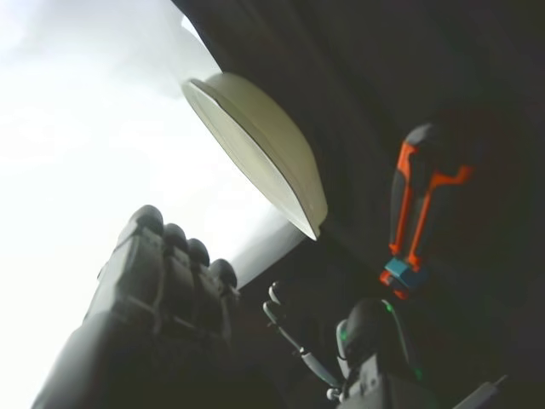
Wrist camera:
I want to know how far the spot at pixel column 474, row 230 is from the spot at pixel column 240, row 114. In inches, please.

That's roughly 6.5 in.

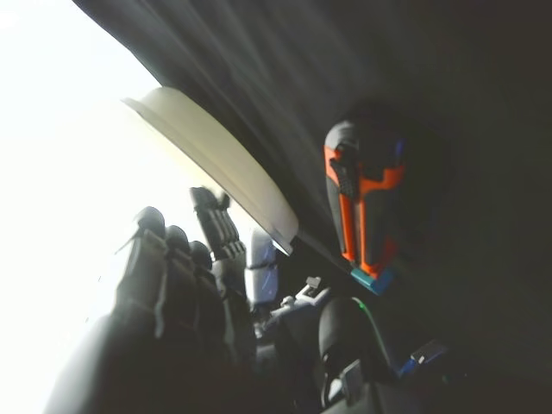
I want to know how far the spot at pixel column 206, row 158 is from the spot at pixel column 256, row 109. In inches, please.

That's roughly 2.3 in.

